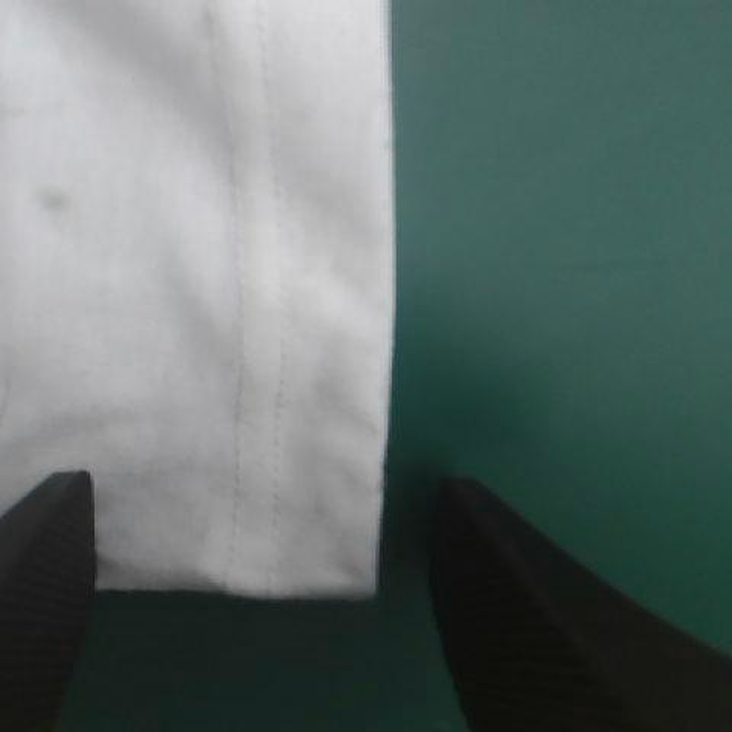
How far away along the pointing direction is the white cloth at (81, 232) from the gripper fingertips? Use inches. 0.3 inches
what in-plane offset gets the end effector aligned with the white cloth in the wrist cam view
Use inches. left 1.1 inches; up 1.9 inches
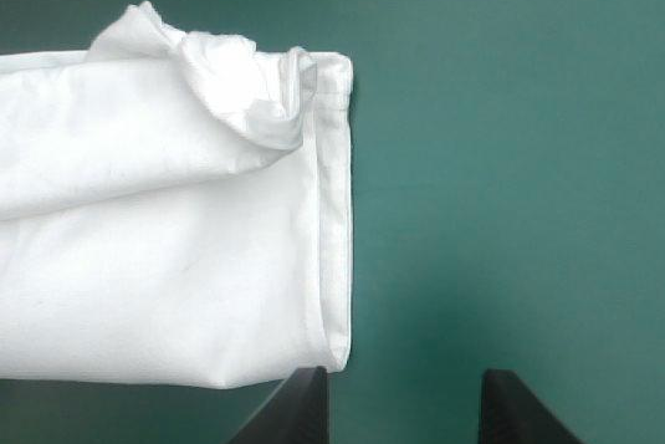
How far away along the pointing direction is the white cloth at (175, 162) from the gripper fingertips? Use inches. 4.9 inches
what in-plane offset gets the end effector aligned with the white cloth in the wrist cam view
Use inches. left 3.3 inches; up 0.9 inches
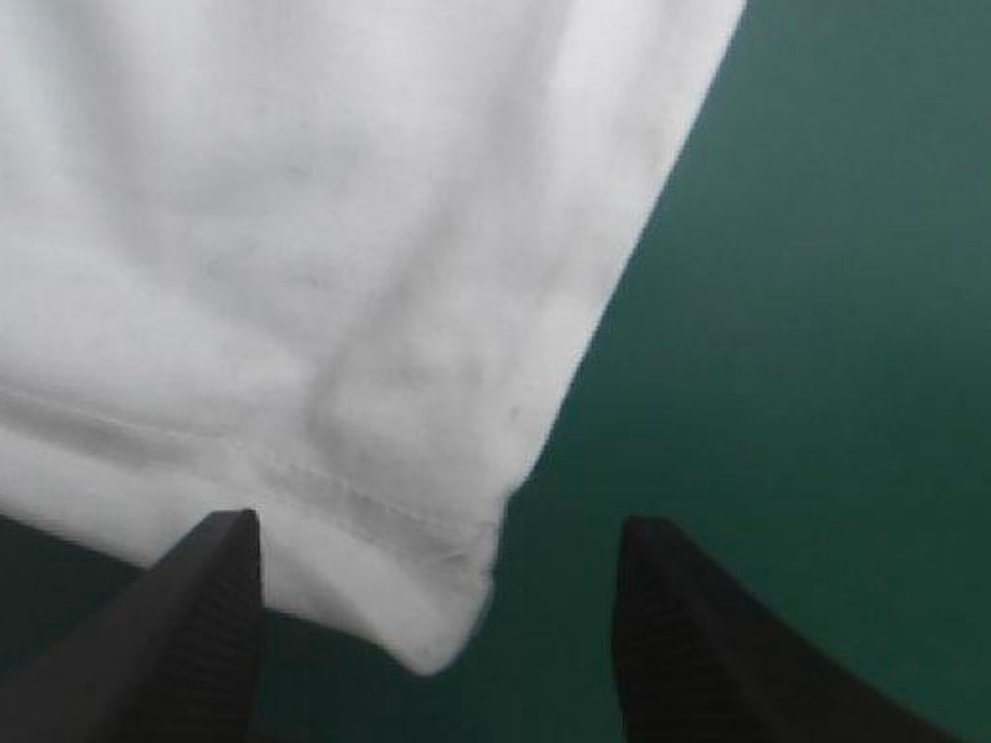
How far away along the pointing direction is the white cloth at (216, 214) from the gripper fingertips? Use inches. 1.1 inches
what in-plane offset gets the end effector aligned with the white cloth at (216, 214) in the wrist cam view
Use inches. left 1.2 inches; up 1.6 inches
